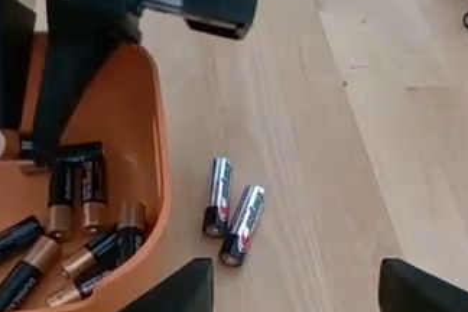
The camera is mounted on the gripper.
What's the left-right separation from the fingertips to the orange tray at pixel column 137, row 119?
My estimate is 7.8 cm left.

How far ahead along the tool axis is the orange tray at pixel column 137, row 119 from the TCP?
It's 16.6 cm.

